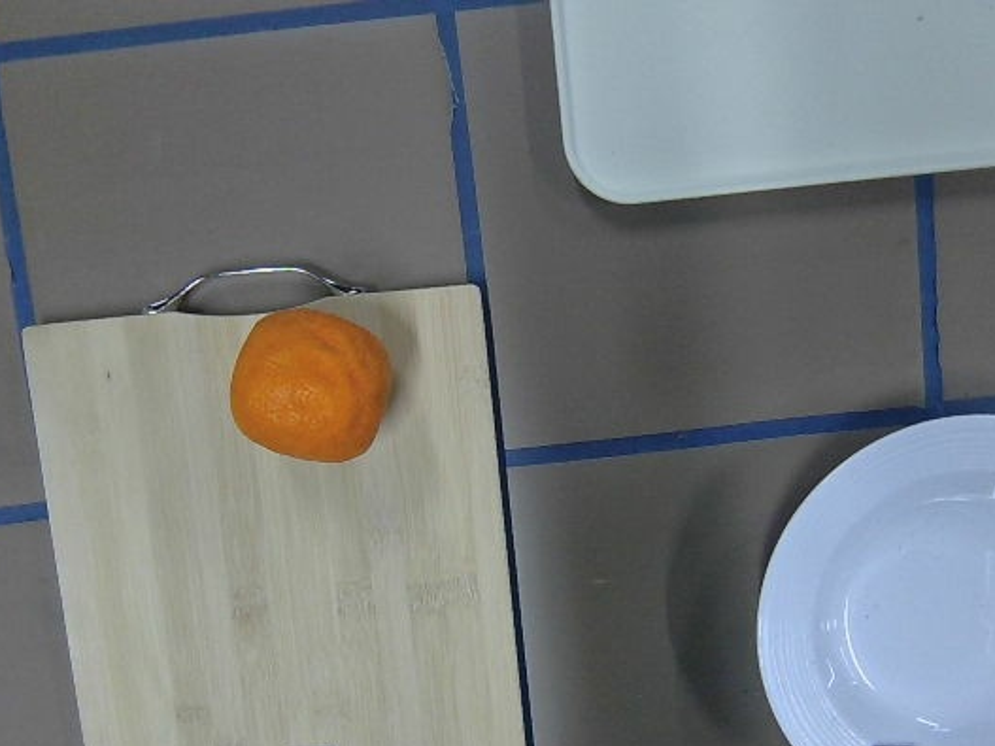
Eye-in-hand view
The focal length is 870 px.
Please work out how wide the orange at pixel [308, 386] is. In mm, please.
71 millimetres
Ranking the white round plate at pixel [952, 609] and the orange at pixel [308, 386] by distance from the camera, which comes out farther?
The white round plate
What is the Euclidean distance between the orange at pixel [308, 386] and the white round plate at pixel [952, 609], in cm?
36 centimetres
